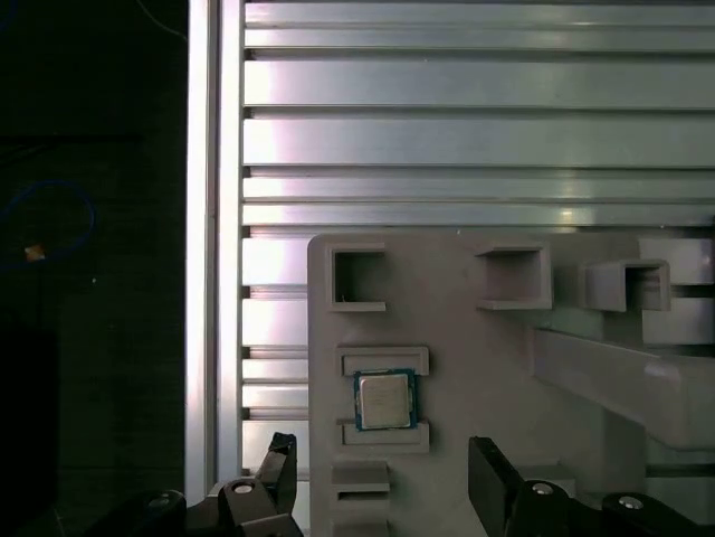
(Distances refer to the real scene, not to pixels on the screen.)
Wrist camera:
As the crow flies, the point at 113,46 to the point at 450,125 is 1217 mm.
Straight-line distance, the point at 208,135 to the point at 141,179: 981 mm.
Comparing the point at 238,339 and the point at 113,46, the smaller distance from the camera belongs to the point at 238,339.
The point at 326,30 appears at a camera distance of 297 mm.
